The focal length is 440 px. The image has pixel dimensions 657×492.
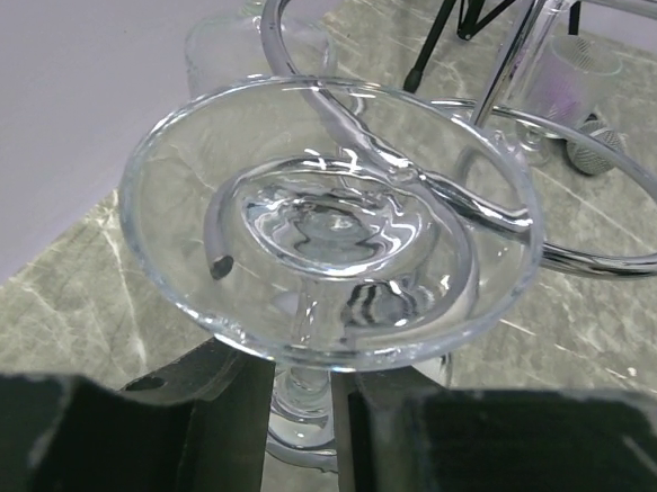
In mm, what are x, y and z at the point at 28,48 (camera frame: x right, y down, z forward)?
(-194, -128, 281)

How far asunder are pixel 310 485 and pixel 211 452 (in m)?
0.223

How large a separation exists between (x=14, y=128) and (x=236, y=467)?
30.4cm

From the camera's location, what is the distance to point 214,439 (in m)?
0.073

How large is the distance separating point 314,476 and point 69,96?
315 millimetres

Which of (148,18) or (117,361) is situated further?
(148,18)

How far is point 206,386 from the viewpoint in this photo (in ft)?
0.246

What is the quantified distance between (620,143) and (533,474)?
20.46 inches

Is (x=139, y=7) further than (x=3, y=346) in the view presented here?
Yes

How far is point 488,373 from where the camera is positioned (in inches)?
12.78

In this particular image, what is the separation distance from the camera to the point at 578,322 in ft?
1.190

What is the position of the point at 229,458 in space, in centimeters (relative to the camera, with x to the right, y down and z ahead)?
(-1.9, 4.1, 8.4)

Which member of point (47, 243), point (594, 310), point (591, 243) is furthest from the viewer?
point (591, 243)

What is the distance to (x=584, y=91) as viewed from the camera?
1.409 feet

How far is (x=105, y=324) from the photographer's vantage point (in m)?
0.308

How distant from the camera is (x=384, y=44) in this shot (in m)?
0.598

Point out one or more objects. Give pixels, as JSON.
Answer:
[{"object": "wine glass", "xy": [301, 222]}]

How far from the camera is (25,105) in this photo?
0.292m
